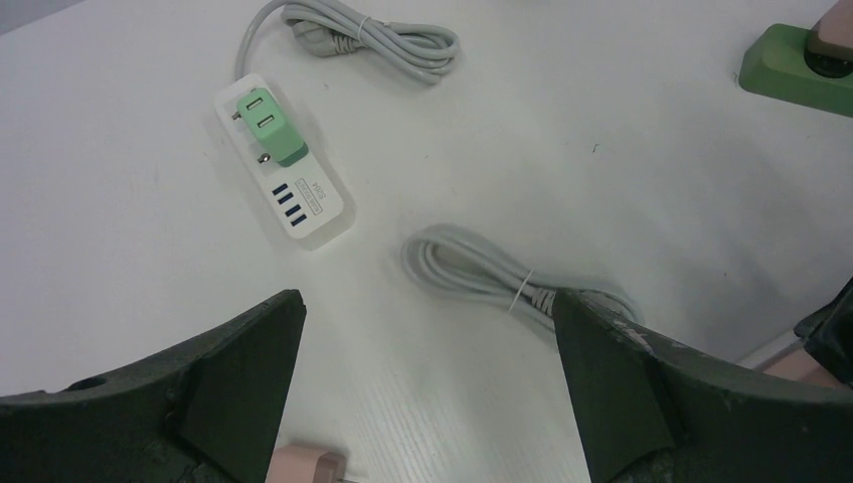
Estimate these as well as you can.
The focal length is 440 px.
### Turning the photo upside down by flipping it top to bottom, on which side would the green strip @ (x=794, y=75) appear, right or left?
Right.

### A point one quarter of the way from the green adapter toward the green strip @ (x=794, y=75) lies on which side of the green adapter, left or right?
Right.

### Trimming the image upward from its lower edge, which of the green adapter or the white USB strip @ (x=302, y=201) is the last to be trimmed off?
The green adapter.

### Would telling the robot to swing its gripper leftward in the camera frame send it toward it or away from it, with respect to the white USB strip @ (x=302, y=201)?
Toward it.

